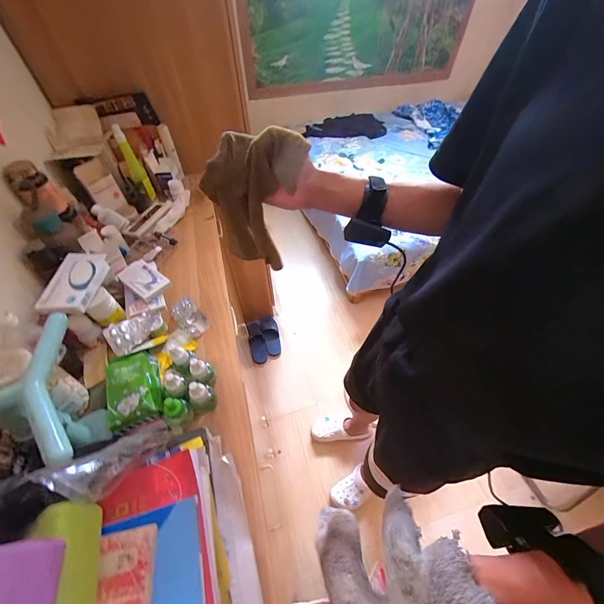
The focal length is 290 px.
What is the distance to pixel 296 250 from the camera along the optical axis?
2238mm

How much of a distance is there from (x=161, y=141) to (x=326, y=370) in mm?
1345

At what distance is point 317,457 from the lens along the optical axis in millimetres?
1372

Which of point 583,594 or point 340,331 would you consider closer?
point 583,594

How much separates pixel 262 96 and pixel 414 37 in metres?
1.176

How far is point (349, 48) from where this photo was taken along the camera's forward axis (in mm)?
2077

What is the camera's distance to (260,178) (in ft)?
1.438

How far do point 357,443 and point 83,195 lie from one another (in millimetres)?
1455

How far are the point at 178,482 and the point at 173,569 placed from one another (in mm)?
85

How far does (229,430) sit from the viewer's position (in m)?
0.500

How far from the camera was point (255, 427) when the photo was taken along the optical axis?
1409mm

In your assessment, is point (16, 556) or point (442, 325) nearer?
point (16, 556)

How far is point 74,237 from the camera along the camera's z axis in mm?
611

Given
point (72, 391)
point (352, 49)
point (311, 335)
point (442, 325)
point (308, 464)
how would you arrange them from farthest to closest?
point (352, 49), point (311, 335), point (308, 464), point (72, 391), point (442, 325)

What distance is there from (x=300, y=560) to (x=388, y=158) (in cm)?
232.8

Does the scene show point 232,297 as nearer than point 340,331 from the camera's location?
Yes

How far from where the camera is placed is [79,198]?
752 mm

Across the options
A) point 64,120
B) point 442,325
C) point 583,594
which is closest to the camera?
point 583,594

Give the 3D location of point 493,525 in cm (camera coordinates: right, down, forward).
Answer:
(19.8, 23.2, 29.6)

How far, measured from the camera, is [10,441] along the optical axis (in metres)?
0.386

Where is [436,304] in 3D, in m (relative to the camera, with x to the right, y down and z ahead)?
(0.210, 0.003, 0.445)

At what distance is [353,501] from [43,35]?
5.589 ft

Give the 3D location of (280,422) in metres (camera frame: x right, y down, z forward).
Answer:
(-0.110, 0.602, 1.424)
